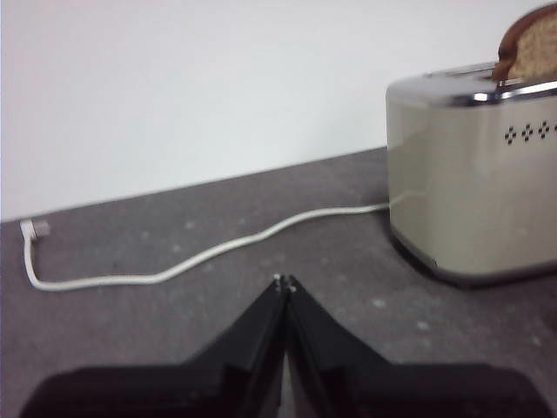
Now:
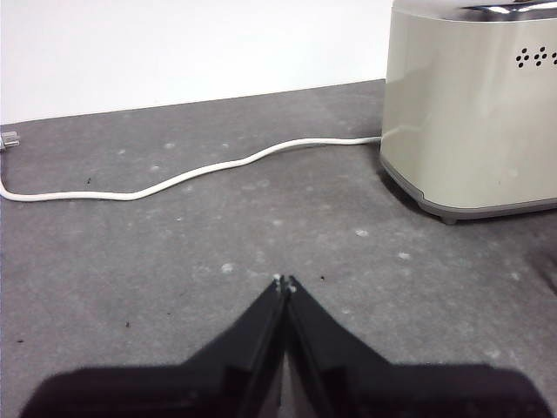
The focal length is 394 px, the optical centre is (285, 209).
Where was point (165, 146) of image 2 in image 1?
[186, 226]
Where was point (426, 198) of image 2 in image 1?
[439, 264]
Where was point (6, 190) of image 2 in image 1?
[38, 280]
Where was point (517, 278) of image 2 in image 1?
[538, 343]
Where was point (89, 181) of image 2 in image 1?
[115, 266]
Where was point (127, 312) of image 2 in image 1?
hidden
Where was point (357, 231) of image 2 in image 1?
[374, 301]
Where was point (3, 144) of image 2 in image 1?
[36, 235]
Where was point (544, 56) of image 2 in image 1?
[530, 132]
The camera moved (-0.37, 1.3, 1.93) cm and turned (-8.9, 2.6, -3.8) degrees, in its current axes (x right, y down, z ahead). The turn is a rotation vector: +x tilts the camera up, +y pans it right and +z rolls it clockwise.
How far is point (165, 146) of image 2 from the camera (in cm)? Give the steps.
In image 1: (186, 226)
Lens distortion: small
Without the rotation = (186, 226) rotated by (8.9, -2.6, 3.8) degrees = (167, 157)
Disparity in y = 157 - 146 = 11 px
Pixels from centre = 157 - 209 = -52 px
Depth = (focal length * move down - pixels from centre * move ahead) / disparity = (394 * 1.3 - (-52) * 1.93) / 11 = (512.2 - (-100.36)) / 11 = 612.56 / 11 = 55.7 cm
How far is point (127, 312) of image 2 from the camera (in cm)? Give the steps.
In image 1: hidden, so can't triangulate
Depth by eye ≈ 29.3 cm
